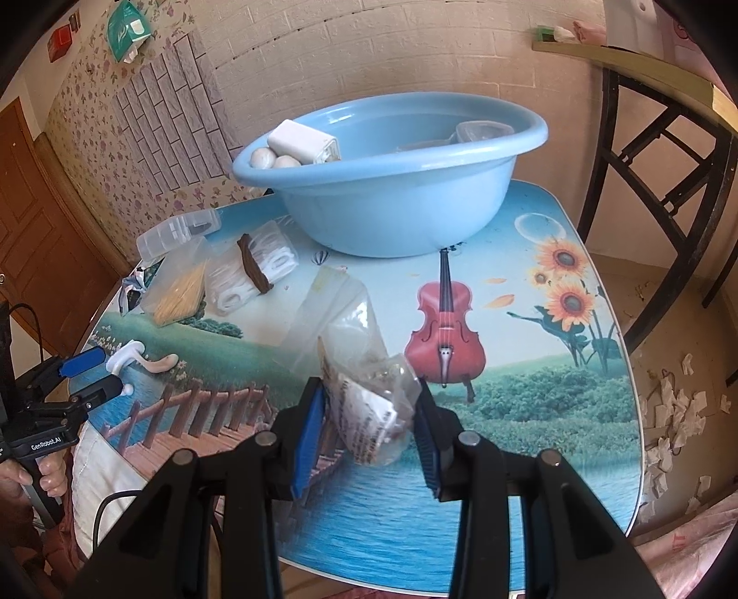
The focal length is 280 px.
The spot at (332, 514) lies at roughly 4.2 in from the camera.
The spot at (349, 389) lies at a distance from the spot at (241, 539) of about 2.5 in.
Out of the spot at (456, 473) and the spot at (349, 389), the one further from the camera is the spot at (349, 389).
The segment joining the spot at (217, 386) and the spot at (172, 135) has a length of 44.4 in.
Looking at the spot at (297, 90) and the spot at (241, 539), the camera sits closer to the spot at (241, 539).
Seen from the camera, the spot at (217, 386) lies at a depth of 6.6 in.
